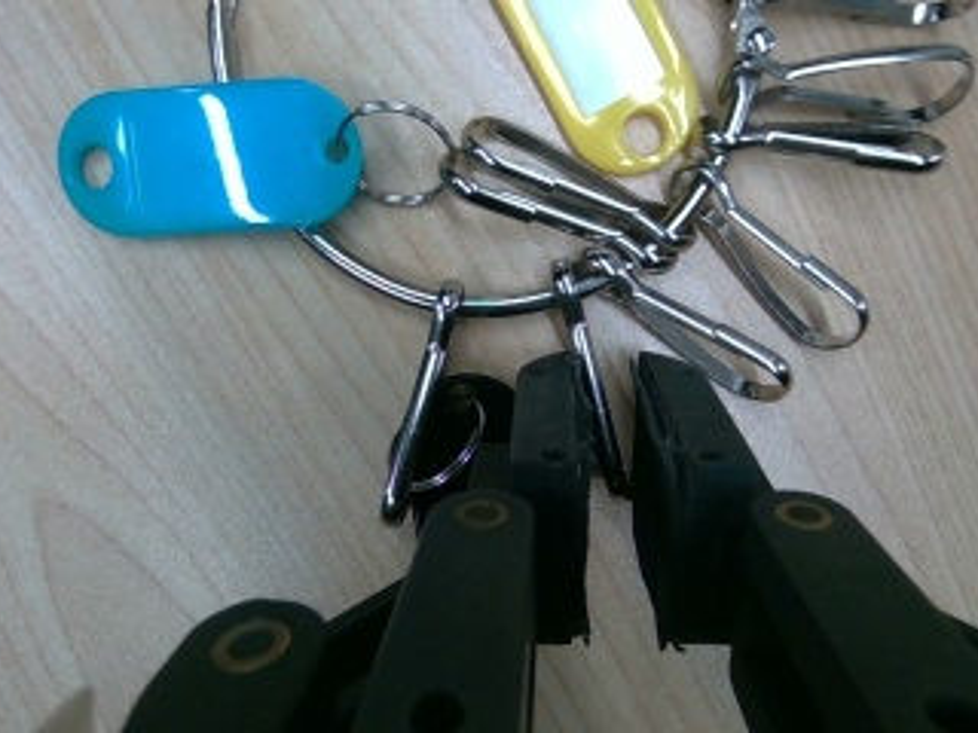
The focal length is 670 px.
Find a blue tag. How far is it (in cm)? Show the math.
Pixel: (212, 157)
Edges: (59, 167), (361, 149)
Size in pixels = sqrt((361 - 59)^2 + (167 - 149)^2) = 303 px
Real size: about 4.6 cm
Depth = focal length * real size / size in pixels = 670 * 4.6 / 303 = 10.2 cm
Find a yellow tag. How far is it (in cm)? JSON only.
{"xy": [597, 68], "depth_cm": 10.3}
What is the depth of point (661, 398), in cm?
8.5
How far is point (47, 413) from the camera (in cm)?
10.6
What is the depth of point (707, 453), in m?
0.075
